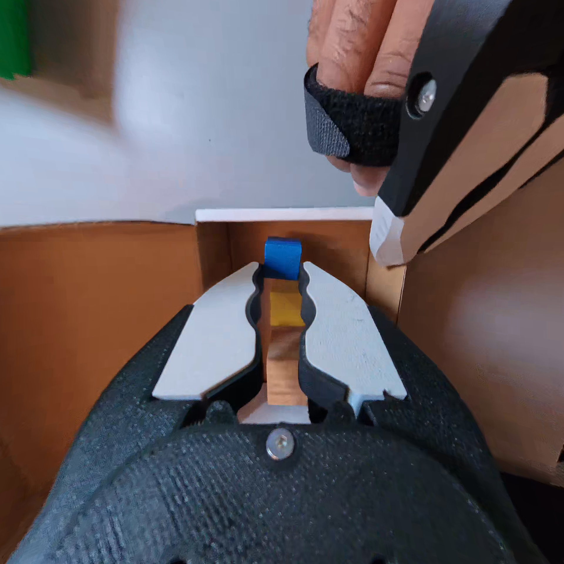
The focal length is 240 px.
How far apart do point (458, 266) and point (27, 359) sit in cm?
25.8

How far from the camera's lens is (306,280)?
4.47 inches

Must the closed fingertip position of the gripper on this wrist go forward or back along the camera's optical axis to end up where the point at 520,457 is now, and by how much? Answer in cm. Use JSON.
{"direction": "forward", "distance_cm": 7.9}

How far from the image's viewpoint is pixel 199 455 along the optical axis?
4.8 cm

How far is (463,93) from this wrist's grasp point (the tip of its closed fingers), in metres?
0.107

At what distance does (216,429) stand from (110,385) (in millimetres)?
35

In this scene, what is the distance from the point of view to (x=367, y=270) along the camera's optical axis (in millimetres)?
175

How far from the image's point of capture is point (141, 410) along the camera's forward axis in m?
0.059

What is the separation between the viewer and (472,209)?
0.099 metres

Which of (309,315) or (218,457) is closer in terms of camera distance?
(218,457)

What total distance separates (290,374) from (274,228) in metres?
0.102

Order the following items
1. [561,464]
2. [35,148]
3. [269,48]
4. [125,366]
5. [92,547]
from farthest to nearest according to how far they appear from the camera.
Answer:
[561,464] → [35,148] → [269,48] → [125,366] → [92,547]

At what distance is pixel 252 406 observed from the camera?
0.215m

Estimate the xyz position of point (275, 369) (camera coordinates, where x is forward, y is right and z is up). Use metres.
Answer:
(0.160, -0.004, -0.059)

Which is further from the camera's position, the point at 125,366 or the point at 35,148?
the point at 35,148

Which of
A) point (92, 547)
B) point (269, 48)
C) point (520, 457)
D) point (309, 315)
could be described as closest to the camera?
point (92, 547)

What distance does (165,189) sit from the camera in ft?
0.547

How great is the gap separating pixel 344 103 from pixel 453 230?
0.079 meters

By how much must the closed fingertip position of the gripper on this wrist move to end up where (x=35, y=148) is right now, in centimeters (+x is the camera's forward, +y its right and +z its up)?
(1.9, -17.0, 8.3)

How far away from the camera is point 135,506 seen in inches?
1.63

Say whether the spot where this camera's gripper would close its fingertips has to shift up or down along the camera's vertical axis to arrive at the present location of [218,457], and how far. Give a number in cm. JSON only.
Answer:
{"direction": "down", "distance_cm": 4.4}

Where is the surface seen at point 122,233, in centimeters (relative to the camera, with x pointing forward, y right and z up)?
(11.2, -7.5, 2.3)

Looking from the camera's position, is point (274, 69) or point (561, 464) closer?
point (274, 69)

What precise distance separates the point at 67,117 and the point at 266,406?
0.875 ft

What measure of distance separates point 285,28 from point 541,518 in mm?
445

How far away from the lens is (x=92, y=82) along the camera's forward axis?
0.148 m

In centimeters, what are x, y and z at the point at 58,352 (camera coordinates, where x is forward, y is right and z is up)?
(11.6, -11.0, -3.4)
